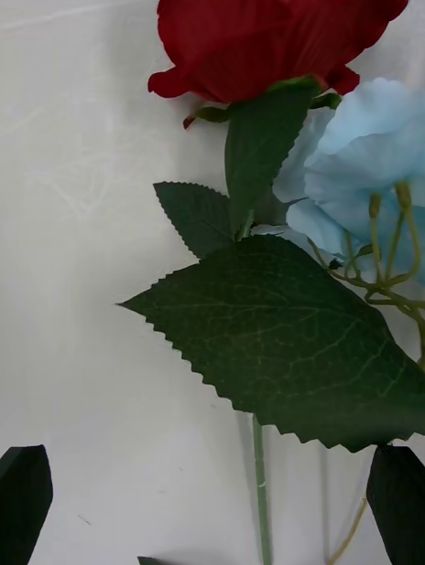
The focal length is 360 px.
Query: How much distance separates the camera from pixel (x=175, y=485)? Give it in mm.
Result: 224 millimeters.
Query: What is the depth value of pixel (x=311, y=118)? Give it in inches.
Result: 4 inches.
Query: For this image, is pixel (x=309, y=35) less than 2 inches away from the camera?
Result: No.
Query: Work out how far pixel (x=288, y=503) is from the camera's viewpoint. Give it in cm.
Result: 23 centimeters.
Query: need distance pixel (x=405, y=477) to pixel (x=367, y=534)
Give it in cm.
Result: 19 centimeters.
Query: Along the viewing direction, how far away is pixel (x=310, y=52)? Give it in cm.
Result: 11 centimeters.
